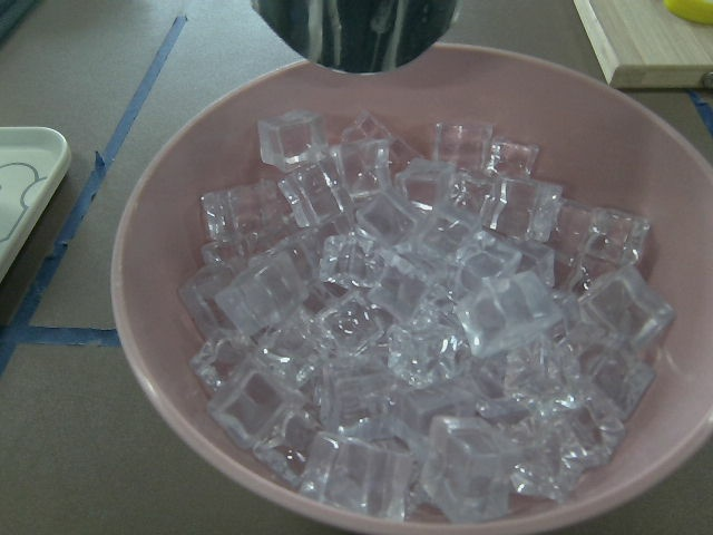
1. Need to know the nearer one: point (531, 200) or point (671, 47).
Point (531, 200).
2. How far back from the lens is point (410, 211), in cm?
21.8 centimetres.
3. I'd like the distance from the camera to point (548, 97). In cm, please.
22.6 centimetres.
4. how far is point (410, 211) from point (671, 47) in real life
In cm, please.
28.3 centimetres.
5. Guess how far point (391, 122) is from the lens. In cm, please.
24.2 centimetres.
